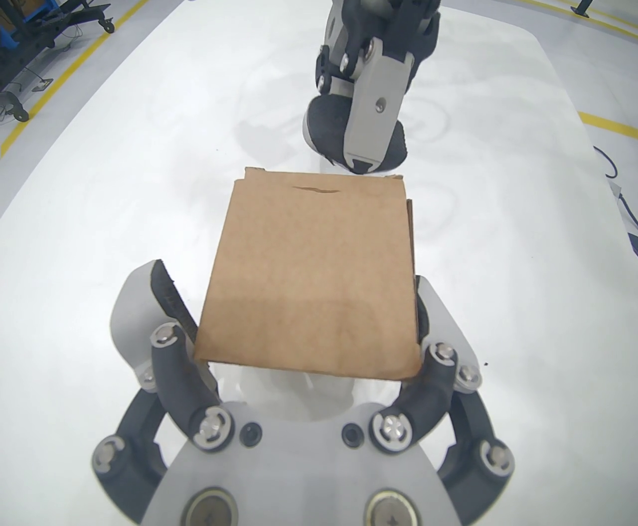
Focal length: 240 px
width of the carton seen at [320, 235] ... 8.4 centimetres.
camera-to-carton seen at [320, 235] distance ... 10.7 centimetres.
